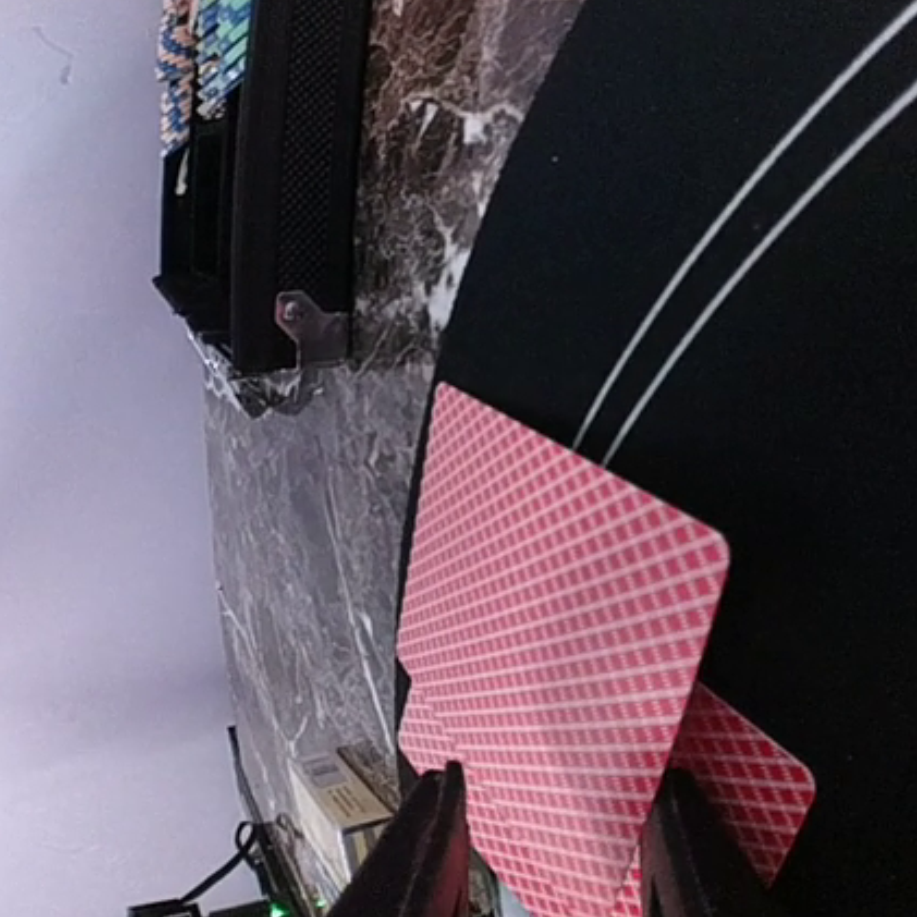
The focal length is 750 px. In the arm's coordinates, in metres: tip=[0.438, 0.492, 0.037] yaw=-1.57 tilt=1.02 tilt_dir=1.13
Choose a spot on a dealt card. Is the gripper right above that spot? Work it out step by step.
Dealt card: pixel (563, 595)
Where the gripper would land: (601, 783)
Offset right in the picture ≈ -0.012 m
Offset up in the picture ≈ 0.025 m
Picture right, in the arm's axes = (cos(yaw), sin(yaw)) = (cos(-1.57), sin(-1.57)) = (0.001, -1.000)
Picture up, in the arm's axes = (-sin(yaw), cos(yaw)) = (1.000, 0.001)
Move = offset right * picture right + offset up * picture up = -0.012 * (0.001, -1.000) + 0.025 * (1.000, 0.001) = (0.025, 0.012) m
Target = tip + move = (0.438, 0.492) + (0.025, 0.012) = (0.463, 0.504) m
Distance to move = sqrt(0.025^2 + 0.012^2) = 0.028 m
Lined up (within 0.02 m)? 0.028 >= 0.02, so no
